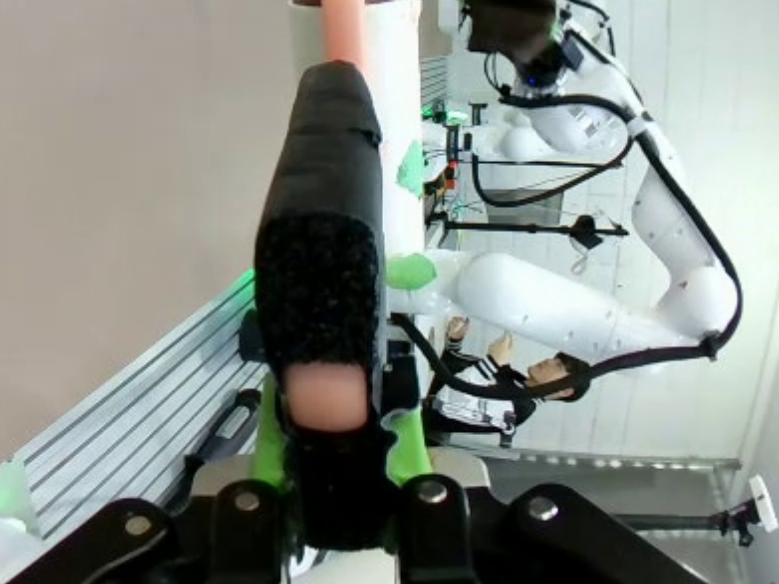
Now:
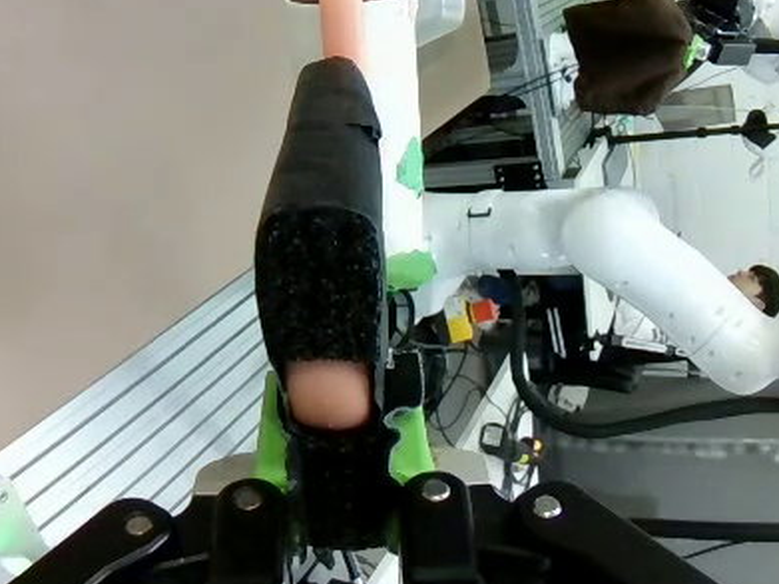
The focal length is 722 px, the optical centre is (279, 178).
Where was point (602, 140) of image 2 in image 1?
[439, 223]
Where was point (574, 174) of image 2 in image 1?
hidden
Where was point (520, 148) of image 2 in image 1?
hidden
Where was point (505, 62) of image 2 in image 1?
hidden
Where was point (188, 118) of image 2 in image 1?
[238, 129]
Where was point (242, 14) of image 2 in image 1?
[276, 51]
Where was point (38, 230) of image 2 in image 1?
[146, 198]
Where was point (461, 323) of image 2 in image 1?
hidden
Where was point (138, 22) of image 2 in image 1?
[224, 38]
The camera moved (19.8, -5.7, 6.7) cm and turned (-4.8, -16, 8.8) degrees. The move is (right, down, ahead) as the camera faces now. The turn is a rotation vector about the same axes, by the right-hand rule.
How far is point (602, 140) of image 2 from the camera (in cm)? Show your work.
In image 1: (439, 223)
Lens distortion: too large to triangulate
Depth ≈ 228.5 cm
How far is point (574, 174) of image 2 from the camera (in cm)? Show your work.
In image 1: hidden, so can't triangulate
Depth ≈ 204.8 cm
